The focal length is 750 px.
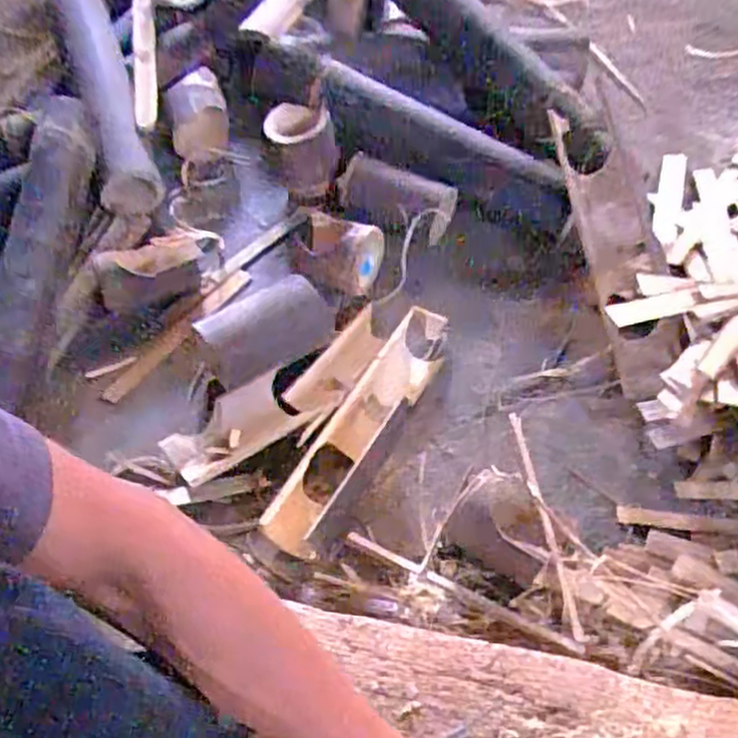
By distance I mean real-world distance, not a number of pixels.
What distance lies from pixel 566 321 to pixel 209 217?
19.20 inches

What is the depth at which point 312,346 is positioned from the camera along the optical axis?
2.689ft

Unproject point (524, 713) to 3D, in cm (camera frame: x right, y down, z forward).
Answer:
(12.6, 27.6, 56.2)

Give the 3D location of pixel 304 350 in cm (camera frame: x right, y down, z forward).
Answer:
(-7.0, -1.6, 81.8)

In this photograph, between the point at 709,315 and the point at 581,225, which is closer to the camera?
the point at 709,315

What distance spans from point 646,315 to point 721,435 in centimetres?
14.0

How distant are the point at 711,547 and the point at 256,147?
0.712m

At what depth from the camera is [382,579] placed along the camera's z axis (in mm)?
662

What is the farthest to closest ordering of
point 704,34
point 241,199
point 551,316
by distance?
point 704,34, point 241,199, point 551,316

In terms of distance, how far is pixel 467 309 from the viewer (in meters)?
0.879

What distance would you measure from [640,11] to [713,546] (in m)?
0.928

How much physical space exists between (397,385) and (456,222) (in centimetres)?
22.5

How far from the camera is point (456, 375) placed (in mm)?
832

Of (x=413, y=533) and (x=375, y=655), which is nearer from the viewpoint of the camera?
(x=375, y=655)

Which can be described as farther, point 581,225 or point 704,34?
point 704,34

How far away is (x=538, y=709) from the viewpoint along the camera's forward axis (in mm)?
564

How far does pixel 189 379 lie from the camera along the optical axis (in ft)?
2.680

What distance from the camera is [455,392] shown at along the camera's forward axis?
2.707 ft

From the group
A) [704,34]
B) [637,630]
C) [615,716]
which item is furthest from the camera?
[704,34]

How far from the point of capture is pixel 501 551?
2.224 feet

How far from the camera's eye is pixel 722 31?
1.230 m

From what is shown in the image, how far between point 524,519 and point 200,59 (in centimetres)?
77.8

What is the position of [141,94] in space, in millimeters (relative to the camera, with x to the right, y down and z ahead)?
(-296, -348, 1045)
